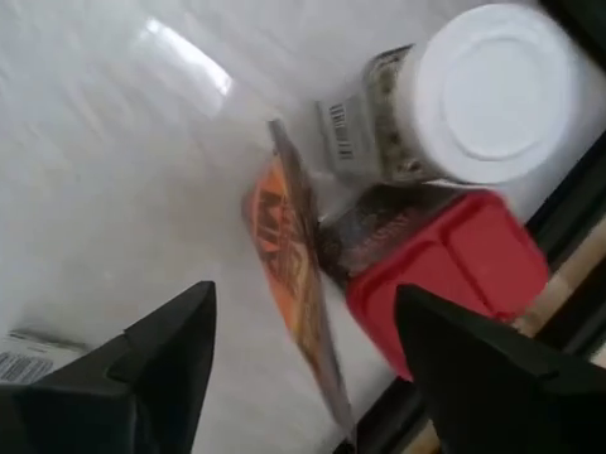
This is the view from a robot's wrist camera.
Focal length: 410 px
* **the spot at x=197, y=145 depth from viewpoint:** 7.7 inches
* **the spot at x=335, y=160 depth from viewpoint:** 8.0 inches
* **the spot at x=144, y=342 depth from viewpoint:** 2.7 inches
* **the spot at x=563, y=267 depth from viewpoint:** 9.6 inches
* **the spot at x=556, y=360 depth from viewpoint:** 2.7 inches
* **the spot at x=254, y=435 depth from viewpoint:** 8.9 inches
